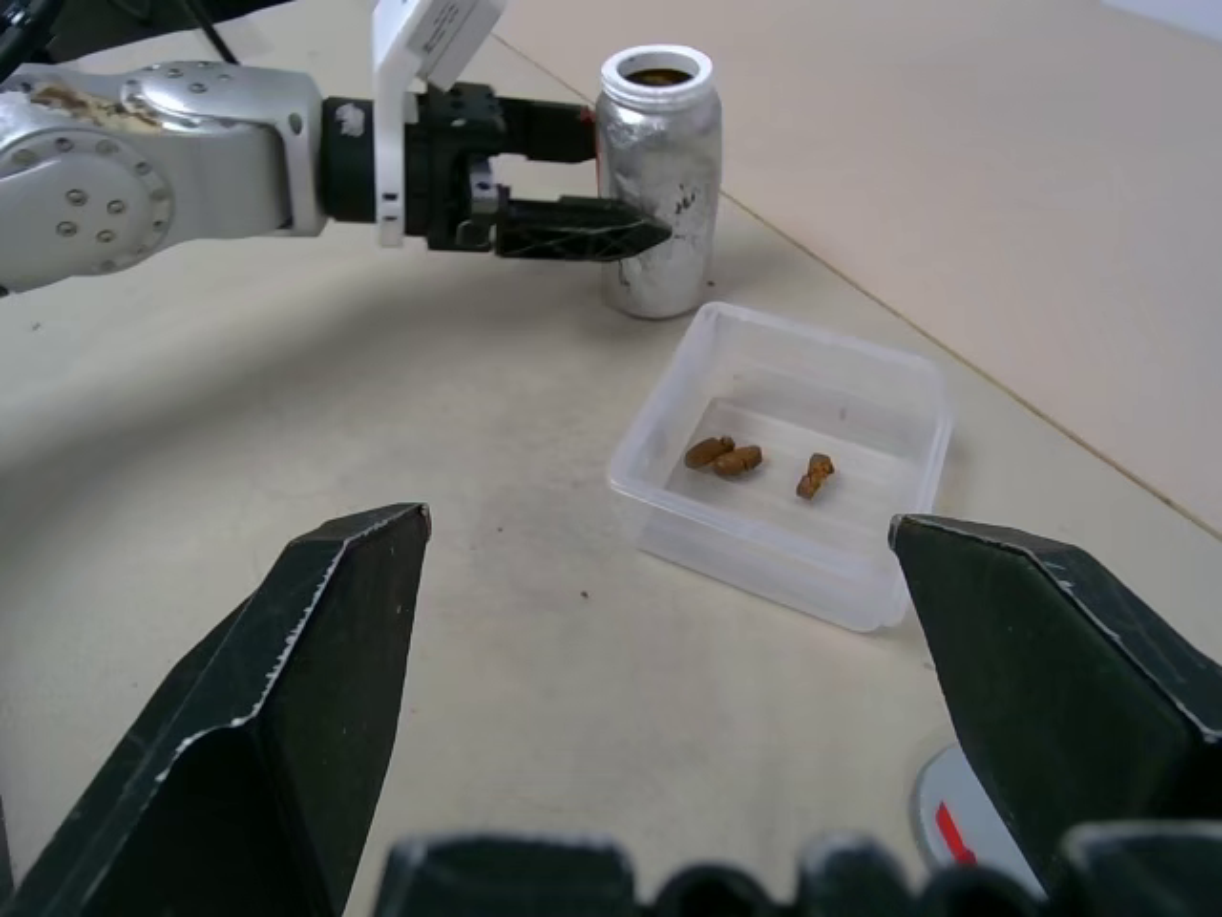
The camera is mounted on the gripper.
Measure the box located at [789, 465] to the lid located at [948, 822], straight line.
5.4 in.
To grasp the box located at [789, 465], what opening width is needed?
4.5 in.
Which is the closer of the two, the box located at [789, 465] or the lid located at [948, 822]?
The lid.
